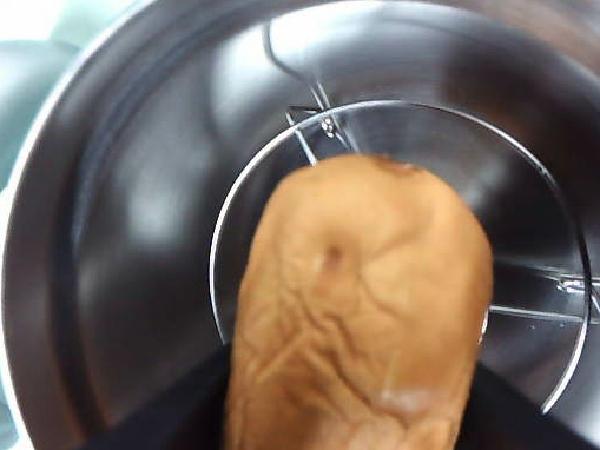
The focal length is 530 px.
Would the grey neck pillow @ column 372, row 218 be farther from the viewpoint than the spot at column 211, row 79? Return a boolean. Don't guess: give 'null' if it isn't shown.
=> null
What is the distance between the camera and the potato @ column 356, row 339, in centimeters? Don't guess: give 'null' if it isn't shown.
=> The potato @ column 356, row 339 sits 8.0 cm from the camera.
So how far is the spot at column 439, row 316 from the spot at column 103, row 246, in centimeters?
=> The distance of the spot at column 439, row 316 from the spot at column 103, row 246 is about 10.1 cm.
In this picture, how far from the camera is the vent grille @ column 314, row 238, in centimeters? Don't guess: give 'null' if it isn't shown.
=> null
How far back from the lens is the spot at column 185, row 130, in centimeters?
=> Seen from the camera, the spot at column 185, row 130 lies at a depth of 15.4 cm.
